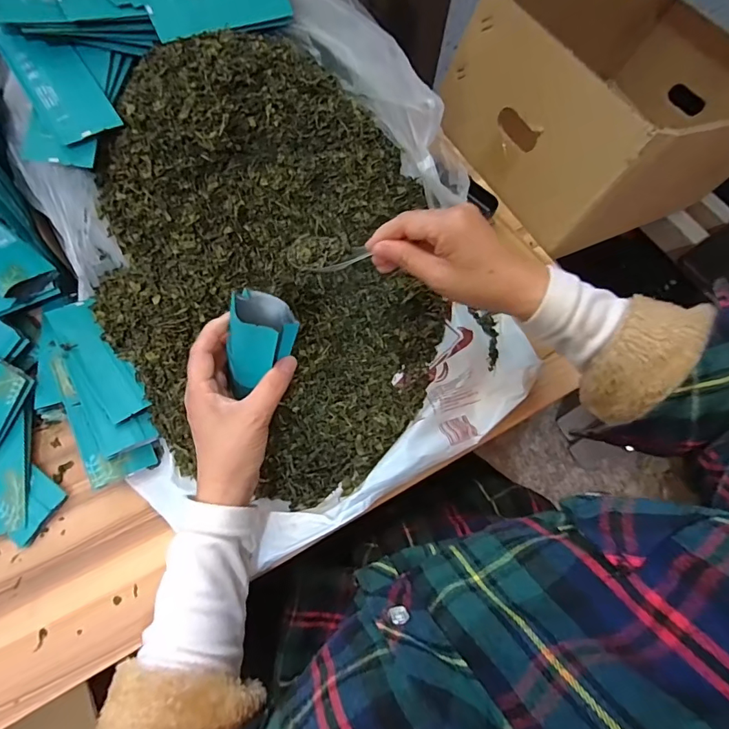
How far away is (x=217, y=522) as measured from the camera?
30.1 cm

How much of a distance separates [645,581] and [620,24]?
0.799 meters

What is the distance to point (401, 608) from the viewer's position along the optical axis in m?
0.247

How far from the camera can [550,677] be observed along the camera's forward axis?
185 mm

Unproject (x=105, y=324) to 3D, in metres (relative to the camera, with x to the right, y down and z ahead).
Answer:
(-0.250, -0.039, 0.410)

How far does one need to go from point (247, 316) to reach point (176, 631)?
8.21 inches

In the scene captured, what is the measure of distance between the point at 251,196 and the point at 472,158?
29.5 centimetres

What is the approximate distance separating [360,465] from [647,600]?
24.0cm

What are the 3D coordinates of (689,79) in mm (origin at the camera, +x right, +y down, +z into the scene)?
(476, -422, 660)

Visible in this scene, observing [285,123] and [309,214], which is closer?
[285,123]

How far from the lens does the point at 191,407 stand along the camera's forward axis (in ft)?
1.042

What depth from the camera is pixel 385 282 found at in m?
0.444

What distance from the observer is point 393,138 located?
0.440 metres

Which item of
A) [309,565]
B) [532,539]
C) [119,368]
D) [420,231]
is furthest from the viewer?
[309,565]

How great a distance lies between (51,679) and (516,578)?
379 mm

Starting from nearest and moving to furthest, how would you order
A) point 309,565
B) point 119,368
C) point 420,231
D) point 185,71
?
1. point 420,231
2. point 185,71
3. point 119,368
4. point 309,565

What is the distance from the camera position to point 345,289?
45.3 cm

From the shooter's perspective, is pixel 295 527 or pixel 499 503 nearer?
pixel 295 527

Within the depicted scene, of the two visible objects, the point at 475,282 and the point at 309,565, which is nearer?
the point at 475,282

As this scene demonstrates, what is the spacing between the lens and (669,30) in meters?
0.641

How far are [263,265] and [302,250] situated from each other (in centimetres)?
8.4

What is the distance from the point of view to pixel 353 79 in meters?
0.427

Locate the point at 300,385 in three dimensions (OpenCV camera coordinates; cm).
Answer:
(-6.3, 1.9, 42.7)
